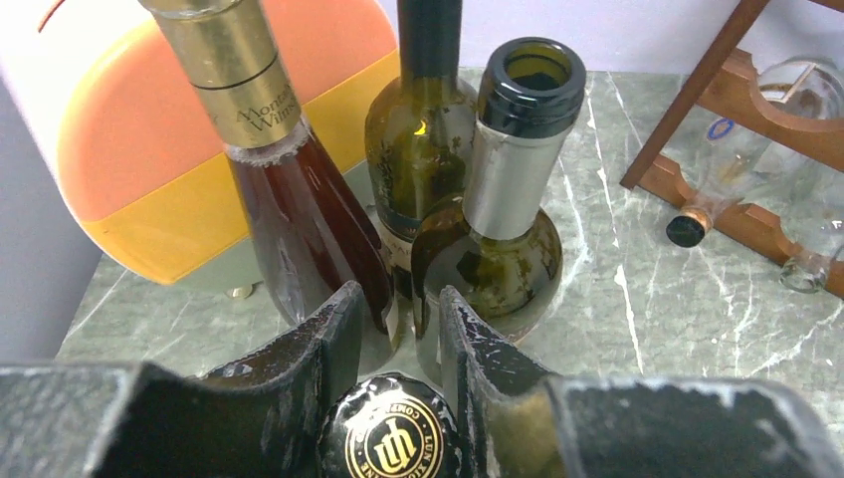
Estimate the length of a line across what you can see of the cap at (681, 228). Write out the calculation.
Physical span ≈ 2.9 cm
Edges: (672, 221), (699, 242)
Apparent span = √((699 - 672)² + (242 - 221)²) = 34 px
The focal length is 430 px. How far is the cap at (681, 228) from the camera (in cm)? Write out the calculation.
Distance from the camera = focal length · physical span / apparent span = 430 · 2.9 / 34 = 36.7 cm
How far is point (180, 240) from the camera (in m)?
0.273
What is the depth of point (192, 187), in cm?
25.3
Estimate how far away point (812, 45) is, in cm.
47.5
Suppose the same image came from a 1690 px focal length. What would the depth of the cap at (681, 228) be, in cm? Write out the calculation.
Distance from the camera = focal length · physical span / apparent span = 1690 · 2.9 / 34 = 144.1 cm
